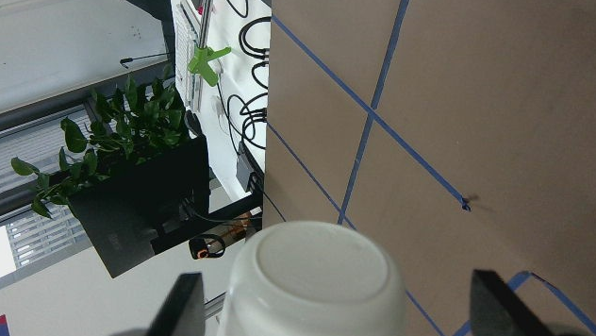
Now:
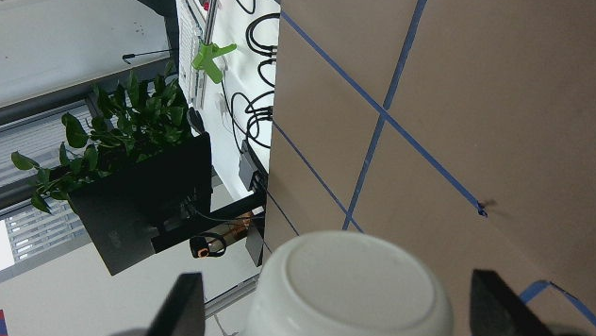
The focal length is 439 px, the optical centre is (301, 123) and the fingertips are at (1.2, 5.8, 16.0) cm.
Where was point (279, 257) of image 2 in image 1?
[251, 245]
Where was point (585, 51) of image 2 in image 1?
[554, 50]
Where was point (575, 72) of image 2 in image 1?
[546, 70]
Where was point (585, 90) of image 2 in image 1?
[555, 88]
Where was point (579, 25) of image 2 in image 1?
[548, 25]
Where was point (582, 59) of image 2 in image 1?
[552, 59]
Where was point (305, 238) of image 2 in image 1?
[275, 228]
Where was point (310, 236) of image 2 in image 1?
[281, 226]
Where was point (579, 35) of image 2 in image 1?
[548, 35]
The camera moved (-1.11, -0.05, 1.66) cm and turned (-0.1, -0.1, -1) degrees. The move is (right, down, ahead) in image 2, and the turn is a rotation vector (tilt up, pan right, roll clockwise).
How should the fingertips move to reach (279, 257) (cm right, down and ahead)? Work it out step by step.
In image 1: (251, 245)
Lens distortion: small
With the camera's turn undone = (251, 245) rotated by (0.1, 0.1, 1) degrees = (250, 243)
Shift in x = 250 - 279 = -29 px
Pixels from centre = 250 - 301 = -51 px
Depth = (focal length · move right - pixels from centre · move ahead) / shift = (439 · (-1.11) - (-51) · 1.66) / (-29) = (-487.29 - (-84.66)) / (-29) = -402.63 / (-29) = 13.9 cm
Right of the camera = (x - centre x) · depth / focal length = (279 - 301) · 13.9 / 439 = -0.7 cm
Down from the camera = (y - centre y) · depth / focal length = (257 - 123) · 13.9 / 439 = 4.2 cm
From the fingertips = (right, down, depth) - fingertips = (-0.7, 4.2, 13.9) - (1.2, 5.8, 16.0) = (-1.9, -1.6, -2.1) cm
Between the fingers? maybe
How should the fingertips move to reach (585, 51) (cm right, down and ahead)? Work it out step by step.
In image 1: (554, 50)
Lens distortion: small
With the camera's turn undone = (554, 50) rotated by (0.1, 0.1, 1) degrees = (556, 54)
Shift in x = 556 - 585 = -29 px
Pixels from centre = 556 - 301 = 255 px
Depth = (focal length · move right - pixels from centre · move ahead) / shift = (439 · (-1.11) - 255 · 1.66) / (-29) = (-487.29 - 423.3) / (-29) = -910.59 / (-29) = 31.4 cm
Right of the camera = (x - centre x) · depth / focal length = (585 - 301) · 31.4 / 439 = 20.3 cm
Down from the camera = (y - centre y) · depth / focal length = (51 - 123) · 31.4 / 439 = -5.1 cm
From the fingertips = (right, down, depth) - fingertips = (20.3, -5.1, 31.4) - (1.2, 5.8, 16.0) = (19.1, -10.9, 15.4) cm
Between the fingers? no
